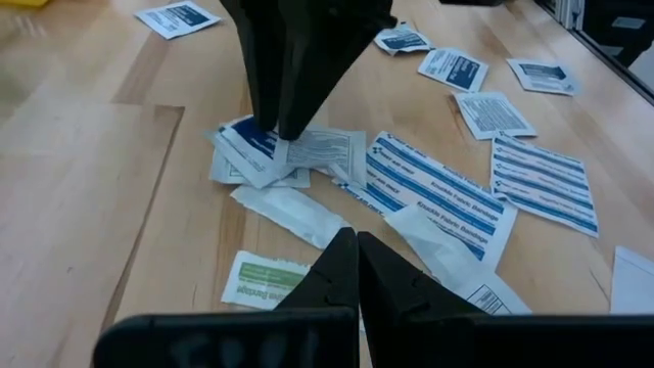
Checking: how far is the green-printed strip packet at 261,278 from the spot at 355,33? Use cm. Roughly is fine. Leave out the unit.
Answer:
12
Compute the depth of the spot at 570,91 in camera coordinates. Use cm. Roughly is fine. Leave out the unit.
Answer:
27
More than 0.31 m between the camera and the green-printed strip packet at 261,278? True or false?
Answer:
False.
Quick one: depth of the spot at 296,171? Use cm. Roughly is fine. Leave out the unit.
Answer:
18
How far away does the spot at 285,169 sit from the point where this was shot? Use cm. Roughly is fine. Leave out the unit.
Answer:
18
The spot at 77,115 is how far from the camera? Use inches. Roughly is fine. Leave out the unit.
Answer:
7
